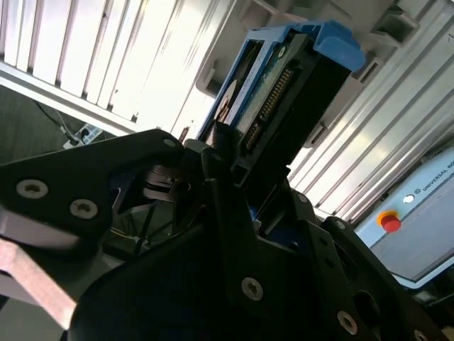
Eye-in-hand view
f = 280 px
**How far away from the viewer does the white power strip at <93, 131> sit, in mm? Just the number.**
1354

